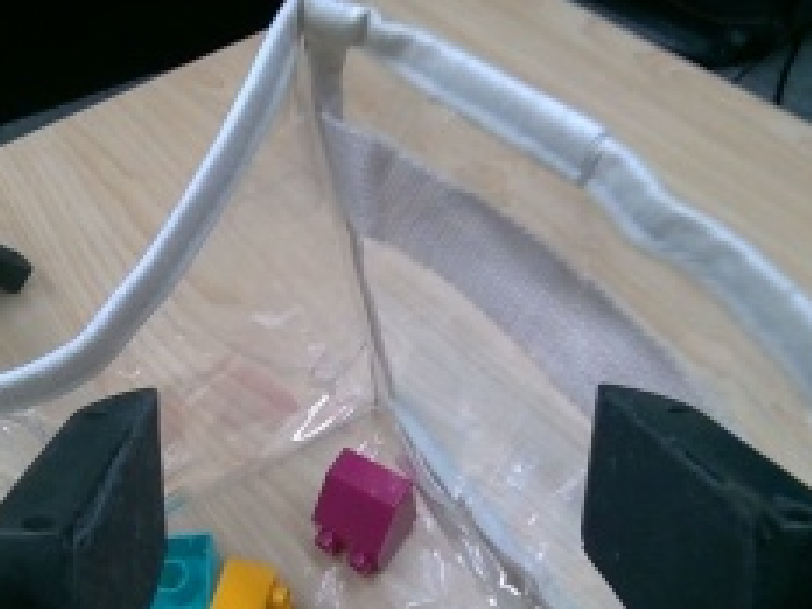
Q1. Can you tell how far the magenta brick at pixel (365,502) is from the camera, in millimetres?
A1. Roughly 290 mm.

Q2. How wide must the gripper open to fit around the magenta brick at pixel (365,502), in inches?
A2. About 1.3 in across.

